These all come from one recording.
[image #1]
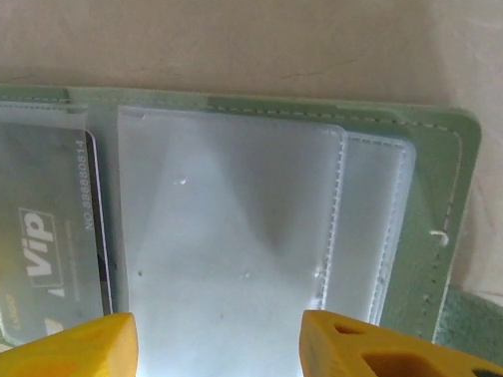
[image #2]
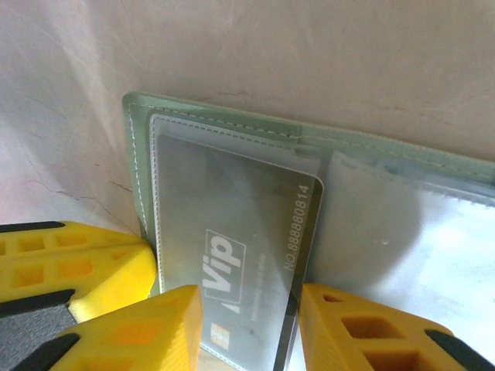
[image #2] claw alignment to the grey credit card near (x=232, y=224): 5 mm left, 20 mm up.
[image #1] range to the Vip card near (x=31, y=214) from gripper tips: 72 mm.
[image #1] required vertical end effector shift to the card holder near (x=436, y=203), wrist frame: 34 mm up.
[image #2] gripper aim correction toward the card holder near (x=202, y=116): 14 mm left, 52 mm up.
